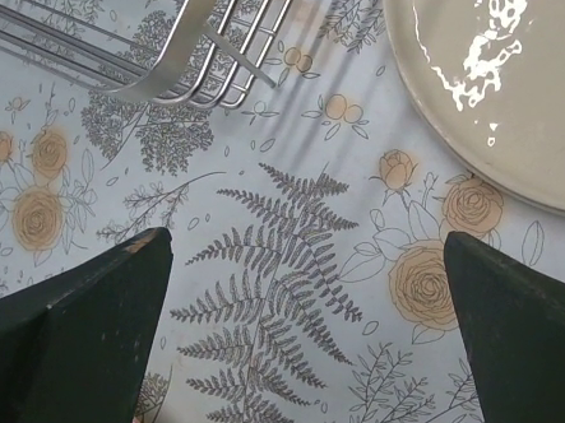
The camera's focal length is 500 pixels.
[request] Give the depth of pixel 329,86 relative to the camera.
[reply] 251 mm
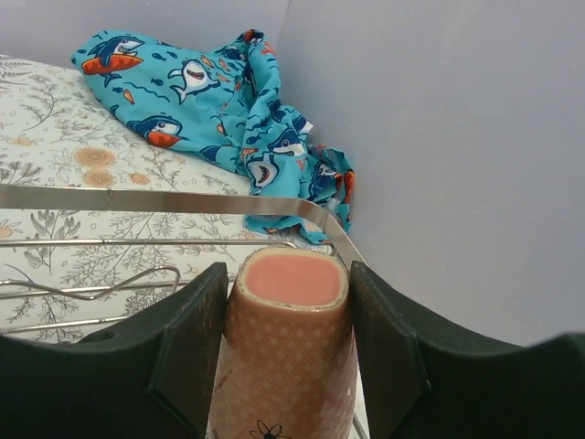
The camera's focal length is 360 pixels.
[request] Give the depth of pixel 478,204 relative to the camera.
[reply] 279 mm
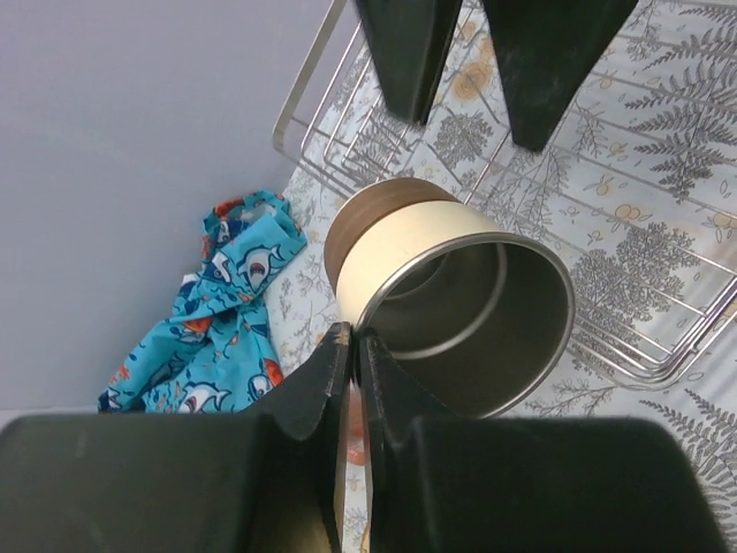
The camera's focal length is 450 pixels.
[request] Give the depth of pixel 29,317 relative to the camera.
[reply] 540 mm
